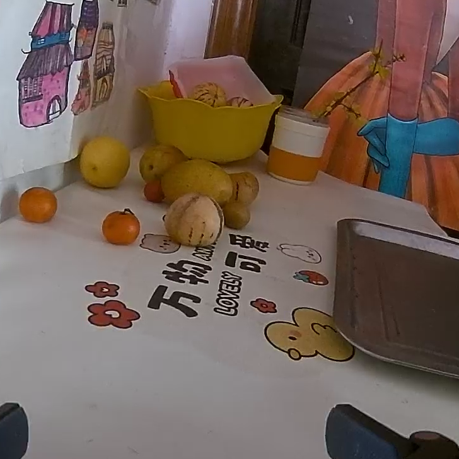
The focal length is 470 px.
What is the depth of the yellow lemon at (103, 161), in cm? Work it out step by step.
True size ≈ 5.6 cm
Opposite edges: (94, 187), (112, 138)
Apparent size = √((112 - 94)² + (187 - 138)²) = 52 px
Depth = focal length · true size / apparent size = 470 · 5.6 / 52 = 50.6 cm
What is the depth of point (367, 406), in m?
0.23
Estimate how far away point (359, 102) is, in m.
0.90
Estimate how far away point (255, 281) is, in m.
0.34
